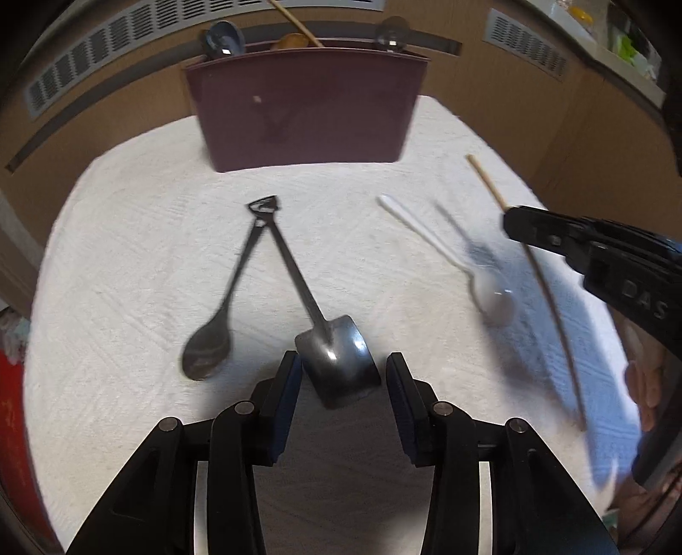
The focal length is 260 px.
Operator: How far does the camera sit from point 290,298?
Robot: 5.6 inches
Operator: Please tell me the depth of point 502,285 as seen from the camera.
Robot: 6.1 inches
Operator: Estimate the distance that separates point 320,250 and the metal shovel-shaped spoon at pixel 337,357.
Robot: 2.8 inches
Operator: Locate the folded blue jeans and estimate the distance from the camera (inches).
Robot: not in view
Operator: Locate a dark metal spoon with one point.
Robot: 212,336
